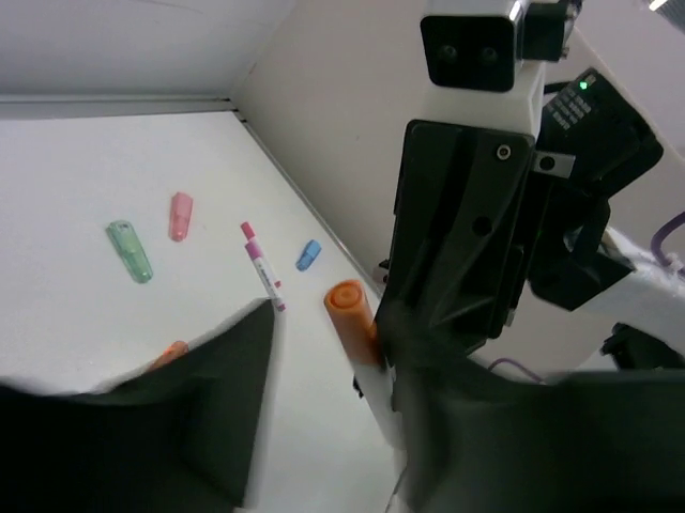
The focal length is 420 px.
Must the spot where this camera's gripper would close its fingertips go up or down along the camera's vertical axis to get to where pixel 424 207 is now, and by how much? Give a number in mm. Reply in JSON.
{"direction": "up", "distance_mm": 40}

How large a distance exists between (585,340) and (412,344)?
86.9 centimetres

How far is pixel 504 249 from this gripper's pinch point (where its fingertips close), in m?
0.091

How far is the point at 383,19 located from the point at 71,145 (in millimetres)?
565

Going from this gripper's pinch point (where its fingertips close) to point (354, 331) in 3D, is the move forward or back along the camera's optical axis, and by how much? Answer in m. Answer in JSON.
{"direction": "back", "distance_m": 0.028}

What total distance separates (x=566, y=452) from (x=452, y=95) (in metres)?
0.194

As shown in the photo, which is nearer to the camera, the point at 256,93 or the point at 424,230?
the point at 424,230

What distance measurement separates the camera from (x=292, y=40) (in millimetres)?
851

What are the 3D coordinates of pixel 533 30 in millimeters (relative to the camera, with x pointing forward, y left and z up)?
(168, -76, 92)

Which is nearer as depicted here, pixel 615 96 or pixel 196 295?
pixel 615 96

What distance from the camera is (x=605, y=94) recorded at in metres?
0.223

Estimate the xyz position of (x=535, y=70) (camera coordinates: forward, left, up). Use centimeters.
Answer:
(18.3, -8.3, 8.2)

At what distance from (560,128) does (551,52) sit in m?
0.073

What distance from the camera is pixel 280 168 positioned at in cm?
88.0

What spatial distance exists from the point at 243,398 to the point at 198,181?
0.631 m

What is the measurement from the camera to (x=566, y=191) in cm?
25.3

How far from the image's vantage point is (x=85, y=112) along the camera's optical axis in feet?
1.975

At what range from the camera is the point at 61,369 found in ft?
1.305

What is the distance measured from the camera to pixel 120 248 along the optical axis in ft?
1.664

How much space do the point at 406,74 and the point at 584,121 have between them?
2.038ft

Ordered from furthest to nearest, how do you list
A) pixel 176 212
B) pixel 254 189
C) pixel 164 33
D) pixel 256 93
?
pixel 256 93 → pixel 254 189 → pixel 164 33 → pixel 176 212

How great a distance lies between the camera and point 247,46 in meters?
0.826

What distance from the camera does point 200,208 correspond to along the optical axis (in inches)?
25.48

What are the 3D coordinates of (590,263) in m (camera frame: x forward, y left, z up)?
(0.279, -0.164, -0.004)

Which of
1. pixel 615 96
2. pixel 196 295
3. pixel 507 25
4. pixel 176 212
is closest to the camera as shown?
pixel 507 25

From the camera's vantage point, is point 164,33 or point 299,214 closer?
point 164,33

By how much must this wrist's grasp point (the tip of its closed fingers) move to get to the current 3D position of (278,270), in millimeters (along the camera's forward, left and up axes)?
(546, 105, -5)
